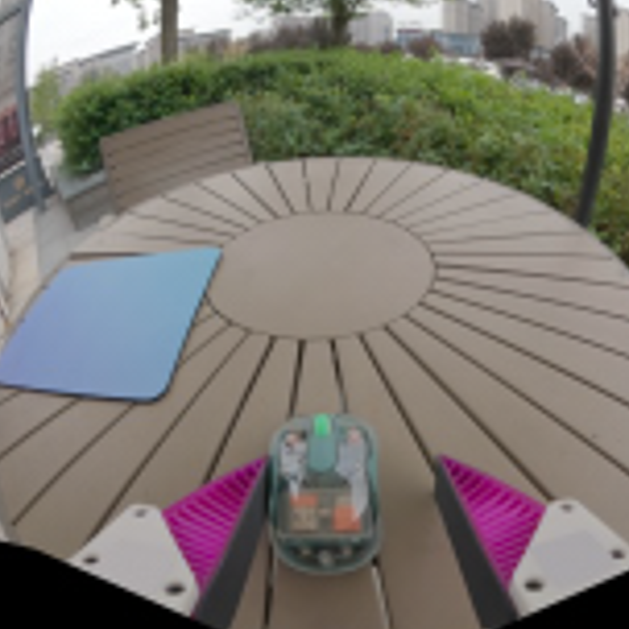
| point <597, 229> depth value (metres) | 1.213 |
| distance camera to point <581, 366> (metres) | 0.235 |
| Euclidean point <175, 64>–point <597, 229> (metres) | 3.667 |
